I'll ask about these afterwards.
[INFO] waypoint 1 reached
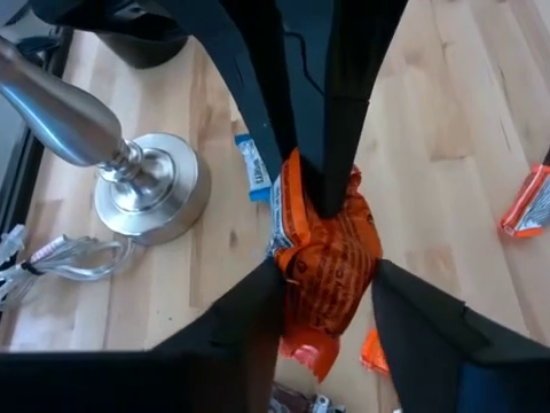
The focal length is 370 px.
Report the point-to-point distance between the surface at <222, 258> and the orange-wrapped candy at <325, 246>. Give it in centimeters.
30.6 cm.
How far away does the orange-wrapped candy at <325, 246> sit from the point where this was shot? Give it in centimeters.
9.6 cm.
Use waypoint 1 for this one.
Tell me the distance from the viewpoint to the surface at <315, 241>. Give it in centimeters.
9.6 cm.
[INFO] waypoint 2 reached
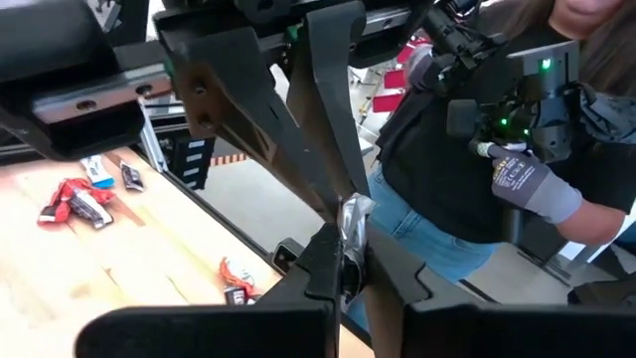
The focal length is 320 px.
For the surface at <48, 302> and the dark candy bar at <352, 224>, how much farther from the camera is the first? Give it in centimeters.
26.0 cm.
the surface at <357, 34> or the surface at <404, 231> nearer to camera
The surface at <357, 34>.
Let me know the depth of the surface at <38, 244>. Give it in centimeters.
41.0 cm.
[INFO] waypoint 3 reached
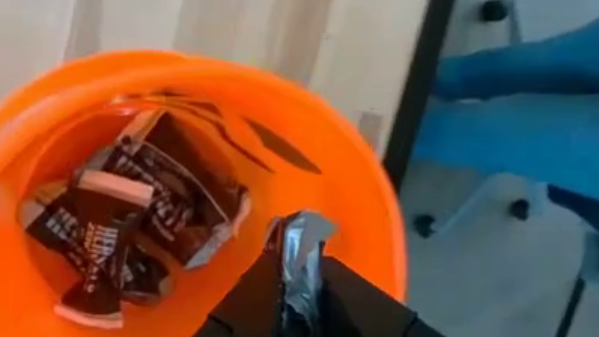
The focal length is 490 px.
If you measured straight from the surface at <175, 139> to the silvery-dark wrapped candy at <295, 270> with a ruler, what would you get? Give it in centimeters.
14.3 cm.
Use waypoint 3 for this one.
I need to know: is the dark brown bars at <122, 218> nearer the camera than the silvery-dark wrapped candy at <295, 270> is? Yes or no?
No.
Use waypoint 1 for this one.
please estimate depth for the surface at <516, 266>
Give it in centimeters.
31.7 cm.
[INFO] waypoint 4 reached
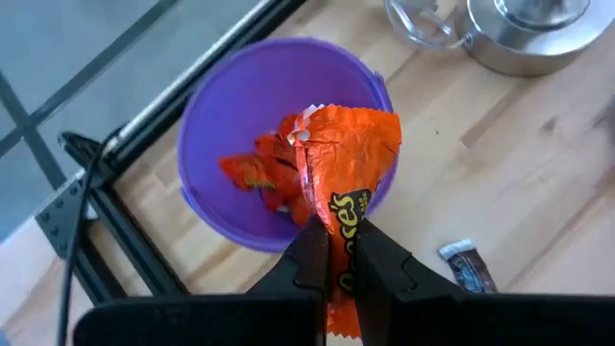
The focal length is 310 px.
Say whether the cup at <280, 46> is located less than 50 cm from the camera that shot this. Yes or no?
Yes.
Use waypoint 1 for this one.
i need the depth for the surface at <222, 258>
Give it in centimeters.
39.2 cm.
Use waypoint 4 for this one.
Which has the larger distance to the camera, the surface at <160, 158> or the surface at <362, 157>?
The surface at <160, 158>.
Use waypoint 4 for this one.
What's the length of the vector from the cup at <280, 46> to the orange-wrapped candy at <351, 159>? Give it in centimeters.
15.5 cm.
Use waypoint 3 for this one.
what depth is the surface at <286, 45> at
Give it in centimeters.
26.3 cm.
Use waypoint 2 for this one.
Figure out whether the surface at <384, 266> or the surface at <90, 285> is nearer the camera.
The surface at <384, 266>.
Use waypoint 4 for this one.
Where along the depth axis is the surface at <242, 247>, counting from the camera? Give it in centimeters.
31.3 cm.
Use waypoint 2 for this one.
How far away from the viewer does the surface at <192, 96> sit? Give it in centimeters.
12.0 cm.
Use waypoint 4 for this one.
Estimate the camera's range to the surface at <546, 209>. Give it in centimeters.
27.6 cm.
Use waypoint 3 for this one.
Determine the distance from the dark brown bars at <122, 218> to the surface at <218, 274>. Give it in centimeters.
5.9 cm.
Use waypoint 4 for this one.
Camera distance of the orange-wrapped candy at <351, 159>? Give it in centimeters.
9.6 cm.
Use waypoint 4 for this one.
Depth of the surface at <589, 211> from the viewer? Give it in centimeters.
27.1 cm.
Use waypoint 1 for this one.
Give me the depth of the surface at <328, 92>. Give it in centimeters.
9.6 cm.
